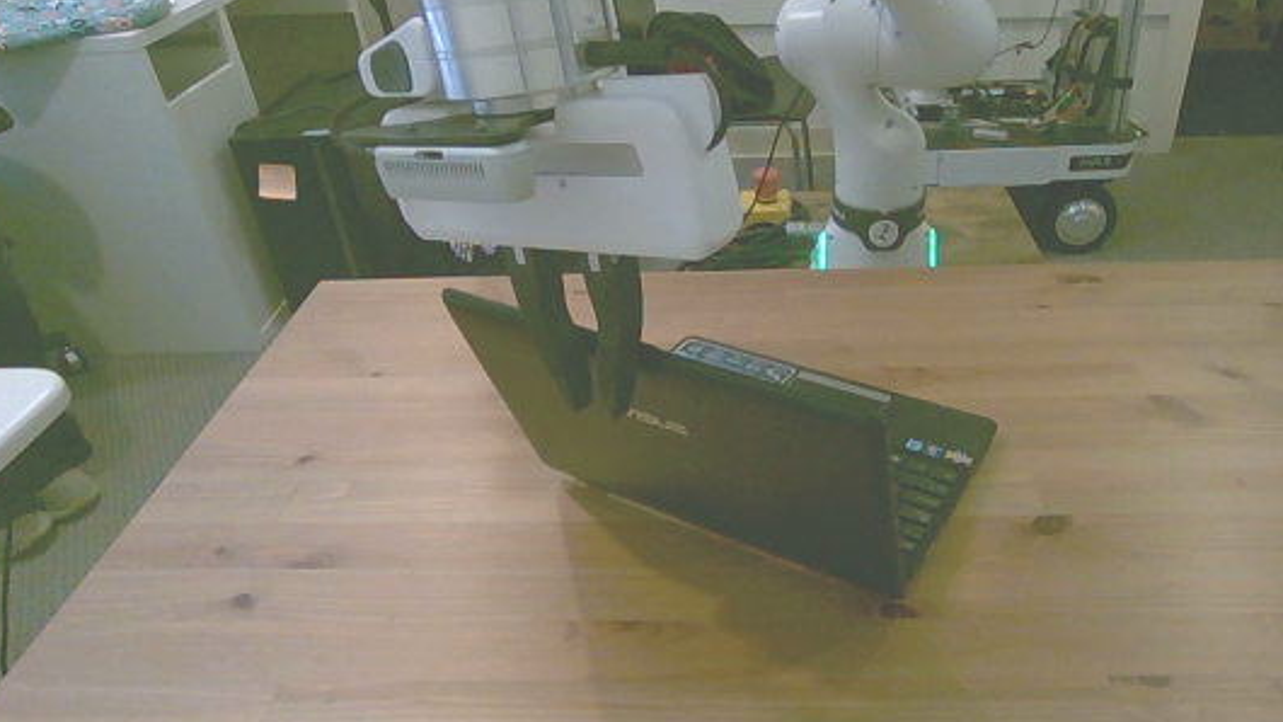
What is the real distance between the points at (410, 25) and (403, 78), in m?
0.030
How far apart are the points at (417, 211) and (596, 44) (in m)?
0.149
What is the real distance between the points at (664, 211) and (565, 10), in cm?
9.4
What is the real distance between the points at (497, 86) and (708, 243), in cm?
11.2
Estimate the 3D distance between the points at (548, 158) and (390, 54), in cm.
8.7
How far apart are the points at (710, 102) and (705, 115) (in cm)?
0.6
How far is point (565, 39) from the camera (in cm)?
40.3
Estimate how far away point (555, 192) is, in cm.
44.1
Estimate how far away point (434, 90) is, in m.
0.424
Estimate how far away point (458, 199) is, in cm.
47.7
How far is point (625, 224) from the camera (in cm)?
42.7
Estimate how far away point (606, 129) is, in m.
0.410
